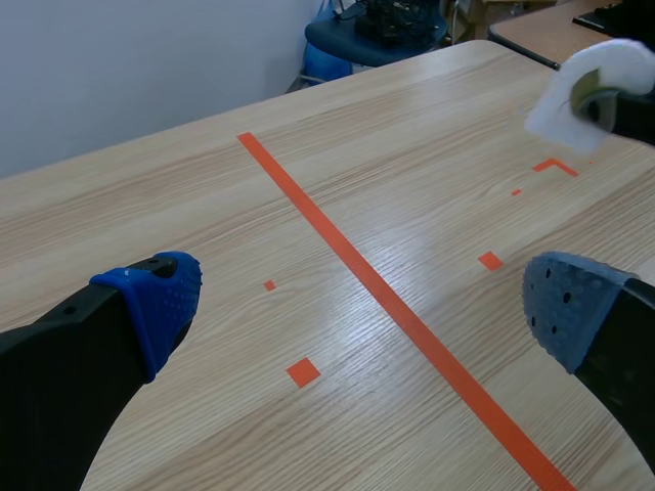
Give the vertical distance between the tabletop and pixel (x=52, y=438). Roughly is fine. approx. 0.23 m
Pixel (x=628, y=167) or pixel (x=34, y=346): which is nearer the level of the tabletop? pixel (x=628, y=167)
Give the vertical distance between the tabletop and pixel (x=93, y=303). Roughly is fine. approx. 0.24 m
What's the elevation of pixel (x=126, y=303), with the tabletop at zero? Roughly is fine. approx. 0.23 m
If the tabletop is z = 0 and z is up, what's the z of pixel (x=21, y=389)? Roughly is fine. approx. 0.24 m
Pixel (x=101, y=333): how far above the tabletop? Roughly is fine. approx. 0.23 m
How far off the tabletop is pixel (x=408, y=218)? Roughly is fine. approx. 0.00 m
